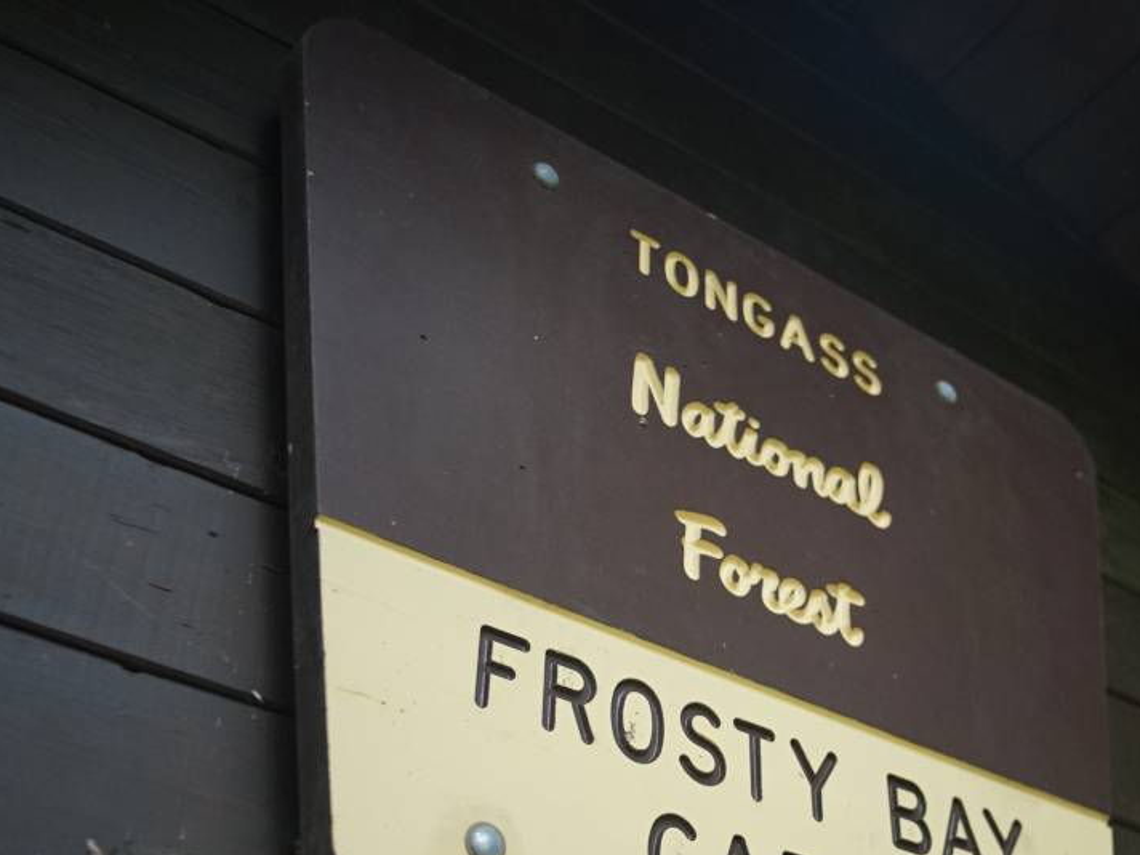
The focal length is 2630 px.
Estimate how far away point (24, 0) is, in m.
1.50
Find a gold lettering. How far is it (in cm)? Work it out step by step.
Position in the image: (756, 316)
Edge pixels: (630, 232), (883, 386)
Span in the image = √((883 − 630)² + (386 − 232)²) = 296 px
Real span ≈ 19.0 cm
Depth = focal length × real span ÷ span in the image = 2630 × 19.0 ÷ 296 = 168.8 cm
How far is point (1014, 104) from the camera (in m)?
2.08
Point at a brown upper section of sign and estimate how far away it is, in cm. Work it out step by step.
Position in the image: (599, 484)
Edge pixels: (287, 191), (1100, 686)
Span in the image = √((1100 − 287)² + (686 − 191)²) = 952 px
Real span ≈ 56.8 cm
Depth = focal length × real span ÷ span in the image = 2630 × 56.8 ÷ 952 = 156.9 cm
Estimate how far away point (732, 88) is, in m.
1.93
